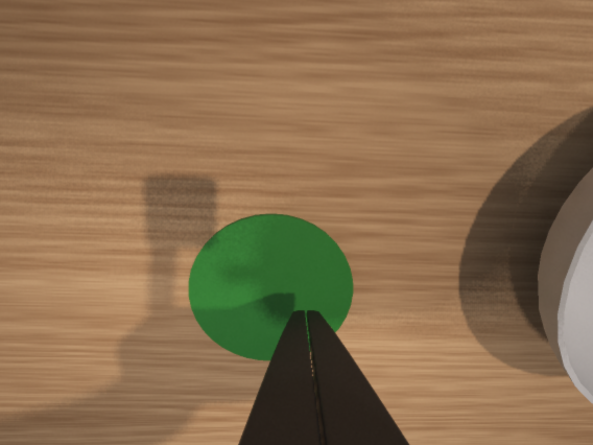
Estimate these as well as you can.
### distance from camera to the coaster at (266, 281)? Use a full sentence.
Along the camera's viewing axis, the coaster at (266, 281) is 6.5in out.

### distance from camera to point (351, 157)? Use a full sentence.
Along the camera's viewing axis, point (351, 157) is 6.0in out.

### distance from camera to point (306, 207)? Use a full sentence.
Along the camera's viewing axis, point (306, 207) is 6.2in out.

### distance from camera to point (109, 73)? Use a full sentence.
Along the camera's viewing axis, point (109, 73) is 5.1in out.

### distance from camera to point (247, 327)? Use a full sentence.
Along the camera's viewing axis, point (247, 327) is 6.9in out.

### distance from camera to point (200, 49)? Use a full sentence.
Along the camera's viewing axis, point (200, 49) is 5.1in out.

